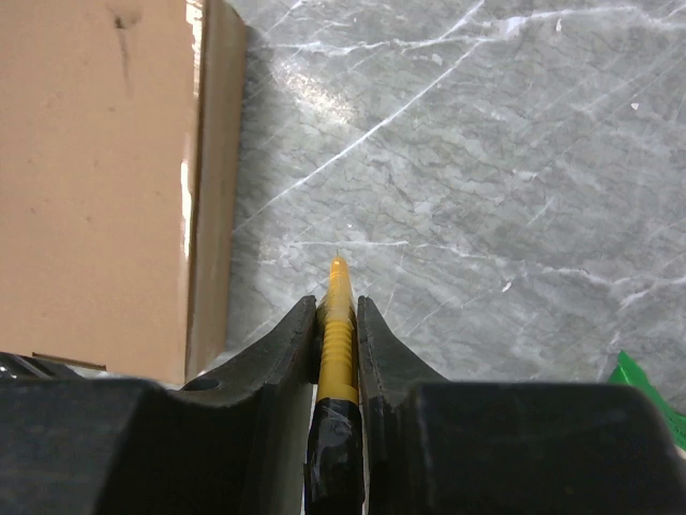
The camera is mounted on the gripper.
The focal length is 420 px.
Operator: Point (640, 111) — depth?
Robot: 0.292 m
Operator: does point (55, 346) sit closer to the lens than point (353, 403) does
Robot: No
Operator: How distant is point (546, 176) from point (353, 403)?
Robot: 0.269 m
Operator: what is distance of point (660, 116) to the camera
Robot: 0.291 m
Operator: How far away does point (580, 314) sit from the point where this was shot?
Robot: 0.320 m
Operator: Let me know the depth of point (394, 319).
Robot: 0.337 m
